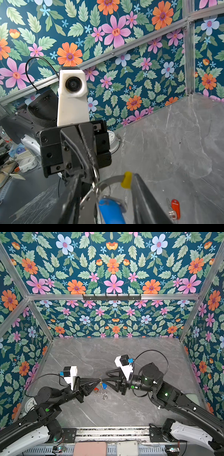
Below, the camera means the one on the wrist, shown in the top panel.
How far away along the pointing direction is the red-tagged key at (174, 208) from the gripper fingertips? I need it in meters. 0.140 m
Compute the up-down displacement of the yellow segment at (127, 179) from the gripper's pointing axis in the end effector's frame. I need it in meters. 0.004 m up
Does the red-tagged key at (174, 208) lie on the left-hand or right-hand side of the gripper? right
